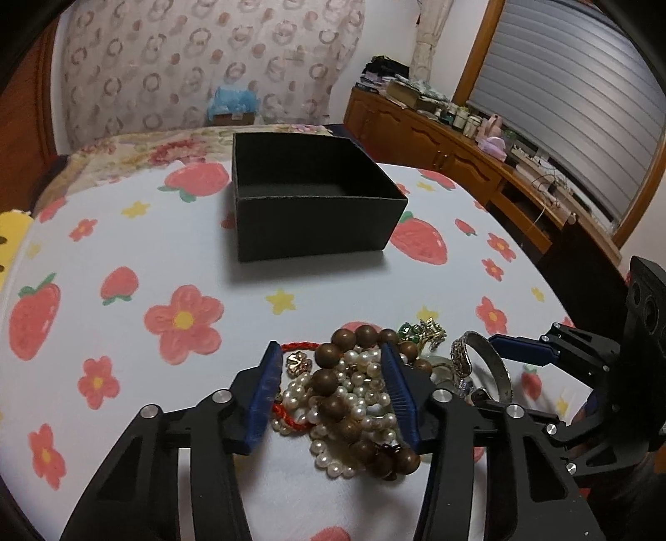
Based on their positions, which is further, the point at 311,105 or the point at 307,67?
the point at 311,105

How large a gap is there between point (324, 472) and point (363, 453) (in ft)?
0.09

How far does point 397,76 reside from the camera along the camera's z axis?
1.29 metres

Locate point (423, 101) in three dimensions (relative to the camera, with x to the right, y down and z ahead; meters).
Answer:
(0.593, -1.185, 1.282)

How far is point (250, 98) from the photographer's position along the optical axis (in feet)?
4.80

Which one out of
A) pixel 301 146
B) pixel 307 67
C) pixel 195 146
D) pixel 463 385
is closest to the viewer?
pixel 463 385

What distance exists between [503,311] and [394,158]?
166.5 cm

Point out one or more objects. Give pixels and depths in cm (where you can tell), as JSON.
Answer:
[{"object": "red cord", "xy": [298, 346]}, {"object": "wooden sideboard", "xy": [458, 146], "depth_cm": 114.9}]

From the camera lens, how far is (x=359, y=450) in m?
0.10

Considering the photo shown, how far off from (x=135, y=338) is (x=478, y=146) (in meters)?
1.62

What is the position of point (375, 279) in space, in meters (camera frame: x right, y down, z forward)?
(0.034, -0.003, 0.204)

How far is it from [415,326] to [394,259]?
0.242 ft

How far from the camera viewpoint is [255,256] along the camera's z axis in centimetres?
18.1

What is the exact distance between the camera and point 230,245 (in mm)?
190

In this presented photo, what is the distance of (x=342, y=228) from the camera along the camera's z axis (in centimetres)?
18.7

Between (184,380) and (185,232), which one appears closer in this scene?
(184,380)

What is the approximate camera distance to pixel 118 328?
0.12 m

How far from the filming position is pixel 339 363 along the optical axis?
0.12 m
